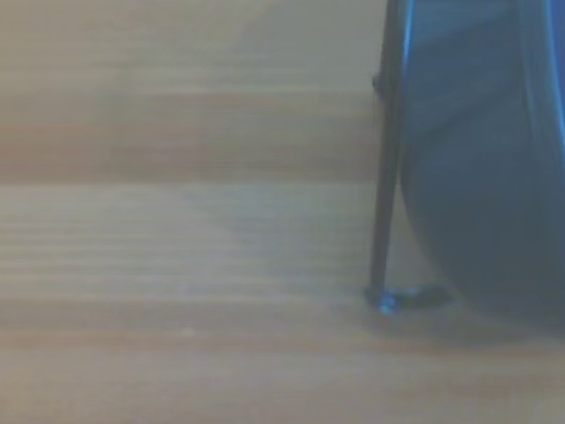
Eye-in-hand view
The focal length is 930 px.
So how far is the bowl at x=535, y=115 from the rack at x=394, y=108?
a: 1.9 cm
b: 3.6 cm
c: 1.0 cm
b
Roughly how much farther back than the surface at x=458, y=99 is the surface at x=41, y=353?
a: 4.6 cm
b: 6.5 cm
c: 13.0 cm
d: 9.2 cm
d
How far does the camera sit from the bowl at x=535, y=115?
a: 5.3 cm
b: 10.2 cm
c: 19.8 cm
d: 38.2 cm
c
From this vantage point, how far off is the rack at x=394, y=108?
a: 10.4 cm
b: 22.1 cm
b
what is distance of the surface at x=61, y=32 to the camera
a: 34.5 cm
b: 81.5 cm
c: 53.0 cm
d: 125.1 cm
a
What's the distance between the surface at x=61, y=32 and the surface at x=165, y=162?
a: 6.8 cm
b: 9.9 cm
a
